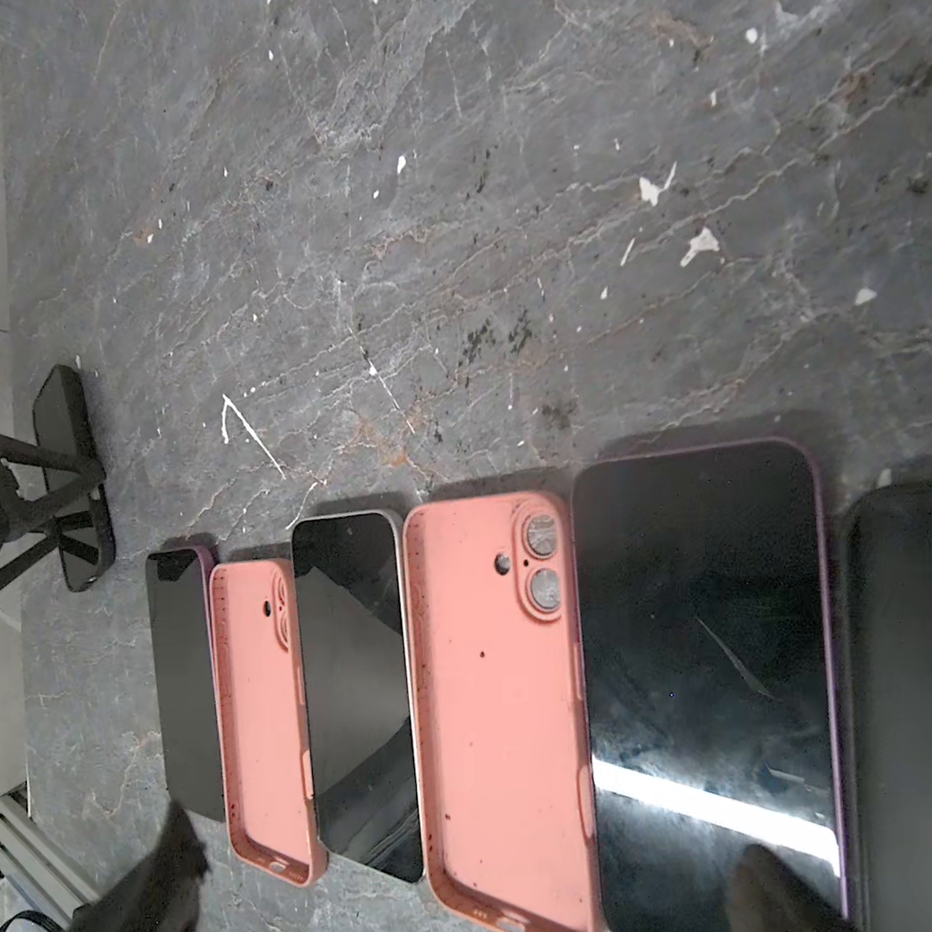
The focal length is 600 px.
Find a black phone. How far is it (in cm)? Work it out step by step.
Pixel: (350, 545)
Endpoints: (344, 515), (368, 865)
Apparent span = √((368 - 344)² + (865 - 515)²) = 351 px
Physical span ≈ 14.6 cm
Depth = focal length × physical span / apparent span = 600 × 14.6 / 351 = 25.0 cm
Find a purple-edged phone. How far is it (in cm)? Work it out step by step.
Pixel: (696, 527)
Endpoints: (590, 724), (833, 706)
Apparent span = √((833 - 590)² + (724 - 706)²) = 244 px
Physical span ≈ 7.2 cm
Depth = focal length × physical span / apparent span = 600 × 7.2 / 244 = 17.7 cm
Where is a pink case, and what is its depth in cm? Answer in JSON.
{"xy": [499, 702], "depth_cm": 22.5}
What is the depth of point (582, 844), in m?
0.210
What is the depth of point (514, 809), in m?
0.223
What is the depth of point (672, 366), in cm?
18.5
